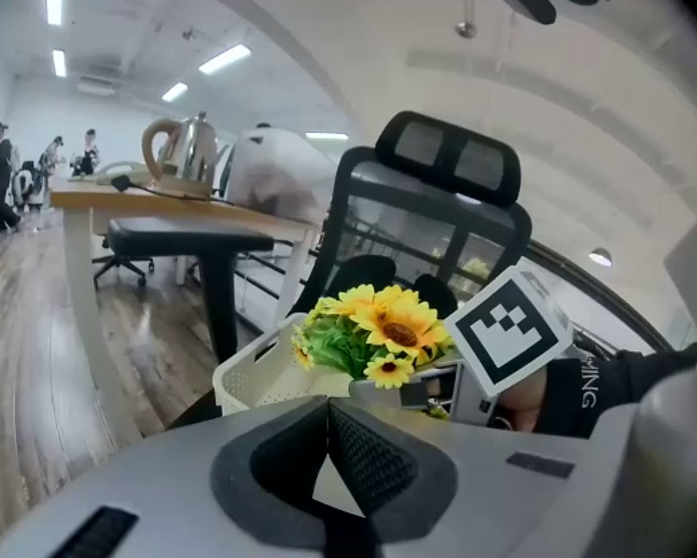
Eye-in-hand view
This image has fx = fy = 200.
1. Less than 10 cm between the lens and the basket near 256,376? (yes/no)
no
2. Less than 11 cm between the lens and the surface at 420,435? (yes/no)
yes
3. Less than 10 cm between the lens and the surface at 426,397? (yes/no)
no
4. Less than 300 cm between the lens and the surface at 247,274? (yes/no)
yes
